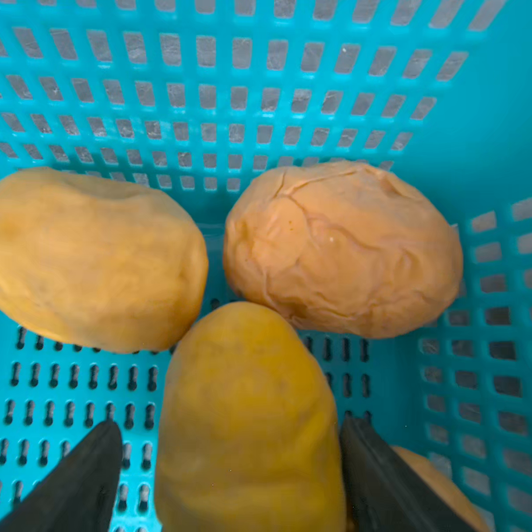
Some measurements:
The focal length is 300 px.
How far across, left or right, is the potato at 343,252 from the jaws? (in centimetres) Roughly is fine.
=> right: 4 centimetres
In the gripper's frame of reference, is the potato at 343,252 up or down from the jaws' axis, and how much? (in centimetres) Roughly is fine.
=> up: 5 centimetres
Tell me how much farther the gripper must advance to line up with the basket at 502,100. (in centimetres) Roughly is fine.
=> 4 centimetres
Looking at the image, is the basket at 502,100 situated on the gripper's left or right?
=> right
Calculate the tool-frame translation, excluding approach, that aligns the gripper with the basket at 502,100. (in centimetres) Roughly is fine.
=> right: 8 centimetres, up: 9 centimetres
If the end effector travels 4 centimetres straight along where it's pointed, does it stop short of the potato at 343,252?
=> no
